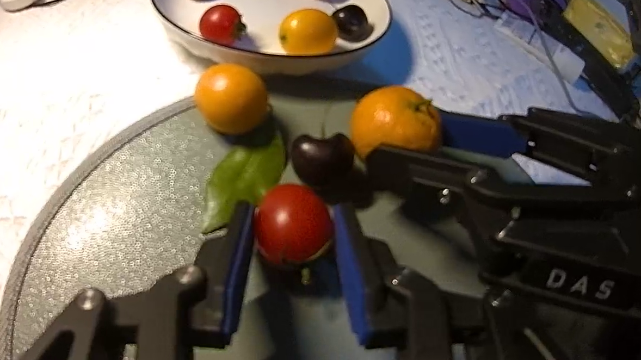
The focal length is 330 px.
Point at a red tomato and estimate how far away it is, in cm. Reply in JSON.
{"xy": [293, 222], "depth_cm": 11.1}
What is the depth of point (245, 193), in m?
0.144
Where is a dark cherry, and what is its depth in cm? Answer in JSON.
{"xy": [320, 160], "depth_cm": 13.6}
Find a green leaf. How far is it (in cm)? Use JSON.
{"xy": [247, 173], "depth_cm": 15.0}
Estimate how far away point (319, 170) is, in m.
0.137
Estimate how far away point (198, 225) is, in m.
0.132
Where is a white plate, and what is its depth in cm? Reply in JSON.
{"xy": [265, 4], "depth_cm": 25.0}
